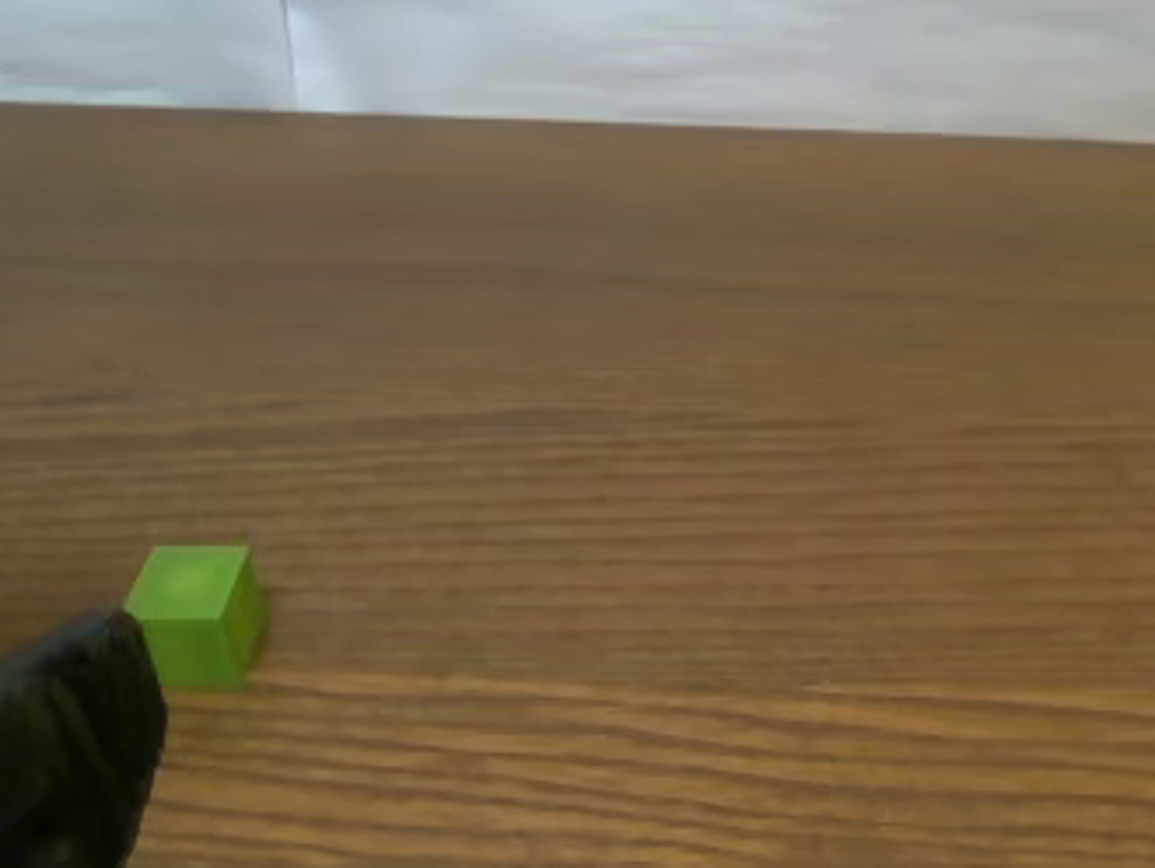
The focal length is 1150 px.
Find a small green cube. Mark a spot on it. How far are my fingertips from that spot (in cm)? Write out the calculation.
Where the fingertips would meet: pixel (715, 679), depth ≈ 9.9 cm
Small green cube: pixel (201, 600), depth ≈ 30.1 cm
Ahead = object depth − fingertip depth = 30.1 − 9.9 = 20.2 cm
Right of the fingertips ≈ -13.5 cm
Down from the fingertips ≈ 4.1 cm
Total distance = √(ahead² + right² + down²) = √(20.2² + (-13.5)² + 4.1²) = 24.6 cm
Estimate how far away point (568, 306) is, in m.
0.474
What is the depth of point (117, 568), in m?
0.342
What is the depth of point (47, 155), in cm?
57.6
